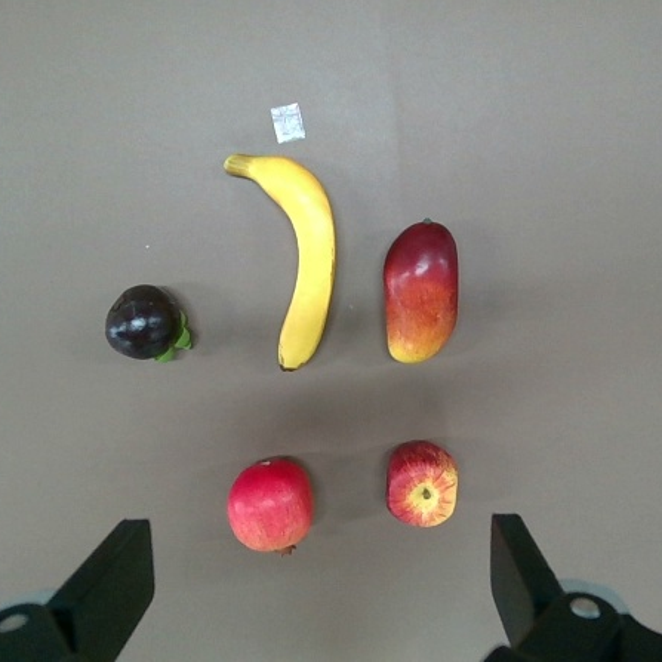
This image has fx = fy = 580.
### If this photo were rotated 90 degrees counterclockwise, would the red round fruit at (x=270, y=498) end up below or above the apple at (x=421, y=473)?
below

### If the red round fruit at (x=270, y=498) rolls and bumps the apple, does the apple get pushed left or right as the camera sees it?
right

